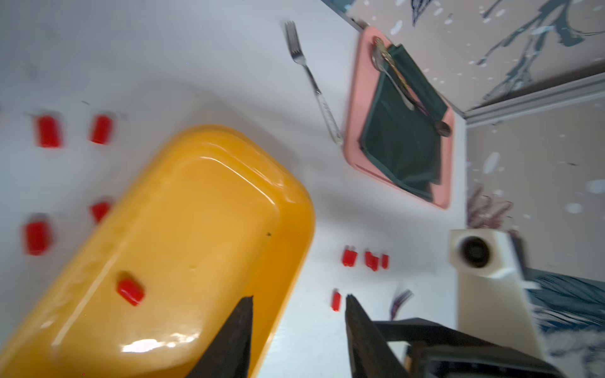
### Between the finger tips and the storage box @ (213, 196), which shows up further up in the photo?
The storage box @ (213, 196)

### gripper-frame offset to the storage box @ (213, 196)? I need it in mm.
96 mm left, 30 mm down and 146 mm forward

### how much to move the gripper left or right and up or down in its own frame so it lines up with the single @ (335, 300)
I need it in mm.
56 mm right and 208 mm down

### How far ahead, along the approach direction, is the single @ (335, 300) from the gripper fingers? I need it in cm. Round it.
15 cm

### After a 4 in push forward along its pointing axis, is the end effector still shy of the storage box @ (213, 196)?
Yes

